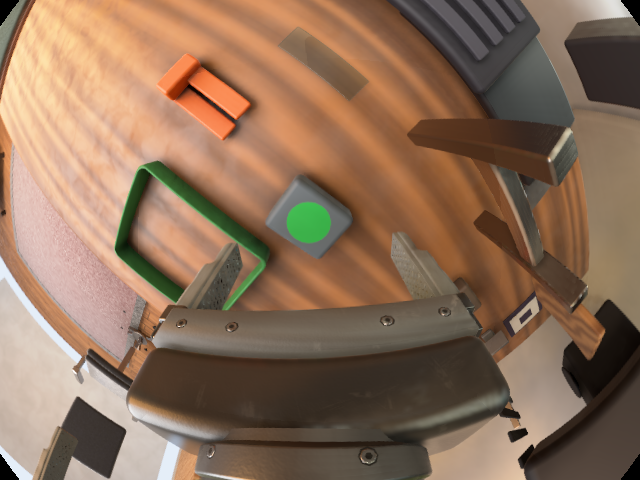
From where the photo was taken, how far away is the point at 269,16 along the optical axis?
0.130 m

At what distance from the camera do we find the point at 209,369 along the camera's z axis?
0.052 m

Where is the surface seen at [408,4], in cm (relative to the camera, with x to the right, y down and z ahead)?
(6.7, -17.8, 10.0)

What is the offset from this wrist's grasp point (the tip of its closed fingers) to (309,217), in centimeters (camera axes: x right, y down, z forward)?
(-0.5, -2.5, 2.2)

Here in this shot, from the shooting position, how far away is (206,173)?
194mm

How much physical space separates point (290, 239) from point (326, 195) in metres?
0.048

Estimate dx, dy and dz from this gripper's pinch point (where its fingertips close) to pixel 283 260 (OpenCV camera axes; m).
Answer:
(-0.034, 0.014, 0.072)

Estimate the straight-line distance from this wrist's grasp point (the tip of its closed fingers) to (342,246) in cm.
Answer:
7.1

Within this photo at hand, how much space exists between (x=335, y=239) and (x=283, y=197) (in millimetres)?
56

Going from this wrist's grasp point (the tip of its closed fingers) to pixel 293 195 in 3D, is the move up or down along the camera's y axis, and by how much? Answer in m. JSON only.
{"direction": "up", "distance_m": 0.042}

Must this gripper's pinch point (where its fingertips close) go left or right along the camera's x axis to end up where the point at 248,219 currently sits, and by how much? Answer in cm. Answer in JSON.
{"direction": "left", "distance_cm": 6.5}

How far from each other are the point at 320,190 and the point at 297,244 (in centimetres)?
5.0

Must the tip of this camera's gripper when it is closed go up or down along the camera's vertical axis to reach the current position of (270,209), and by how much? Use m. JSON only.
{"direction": "up", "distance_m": 0.035}

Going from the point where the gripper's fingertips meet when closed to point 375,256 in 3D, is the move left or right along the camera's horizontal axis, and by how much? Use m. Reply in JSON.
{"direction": "right", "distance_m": 0.061}

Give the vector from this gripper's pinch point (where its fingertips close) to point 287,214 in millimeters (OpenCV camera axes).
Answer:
(-23, -27, 21)

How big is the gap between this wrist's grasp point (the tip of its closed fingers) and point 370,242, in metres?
0.084

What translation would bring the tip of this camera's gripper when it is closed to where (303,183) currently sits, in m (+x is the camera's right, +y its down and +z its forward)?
(-0.009, -0.051, 0.011)

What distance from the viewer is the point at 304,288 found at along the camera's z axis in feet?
0.828

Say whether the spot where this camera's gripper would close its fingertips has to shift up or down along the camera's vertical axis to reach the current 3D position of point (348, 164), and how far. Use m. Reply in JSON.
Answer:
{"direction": "up", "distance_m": 0.073}

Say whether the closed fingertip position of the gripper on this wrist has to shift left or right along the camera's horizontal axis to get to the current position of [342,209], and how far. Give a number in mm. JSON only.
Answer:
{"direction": "right", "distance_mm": 22}
